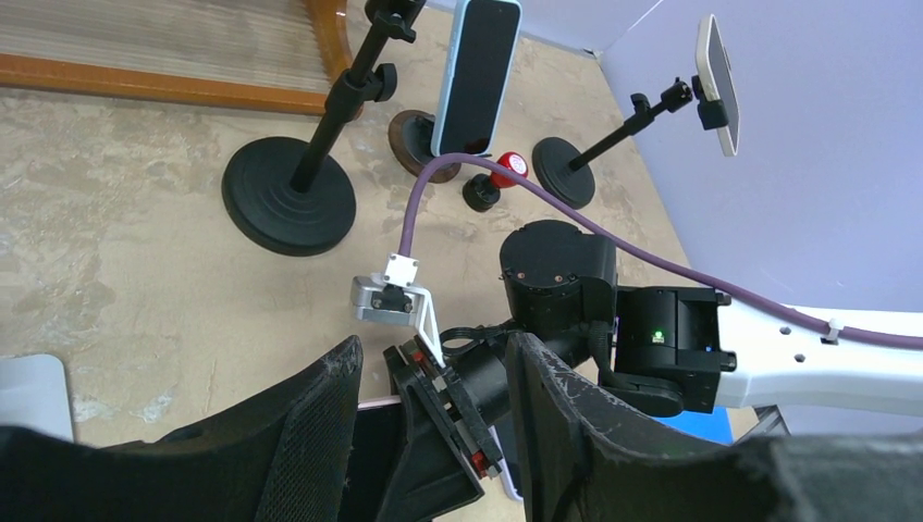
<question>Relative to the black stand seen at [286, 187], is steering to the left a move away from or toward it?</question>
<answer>toward</answer>
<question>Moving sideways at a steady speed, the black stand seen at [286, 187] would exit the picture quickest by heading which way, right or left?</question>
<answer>left</answer>
